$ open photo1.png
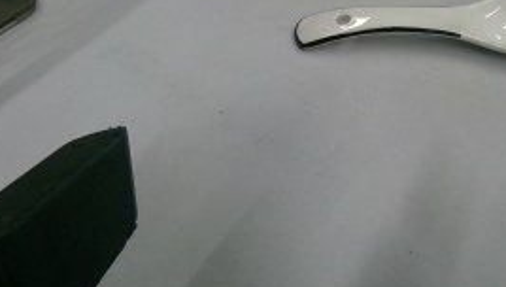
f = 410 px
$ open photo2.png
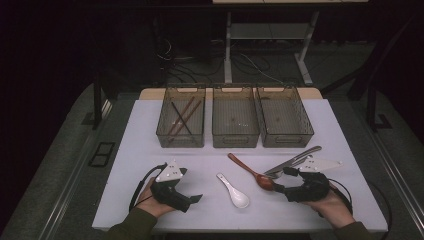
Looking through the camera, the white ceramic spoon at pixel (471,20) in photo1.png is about 0.16 meters away.
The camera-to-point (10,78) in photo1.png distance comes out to 0.16 meters.
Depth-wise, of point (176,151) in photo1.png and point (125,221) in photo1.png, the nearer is point (125,221) in photo1.png.
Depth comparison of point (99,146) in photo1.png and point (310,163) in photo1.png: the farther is point (310,163) in photo1.png.
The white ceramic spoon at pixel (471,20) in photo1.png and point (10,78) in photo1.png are 0.19 meters apart.
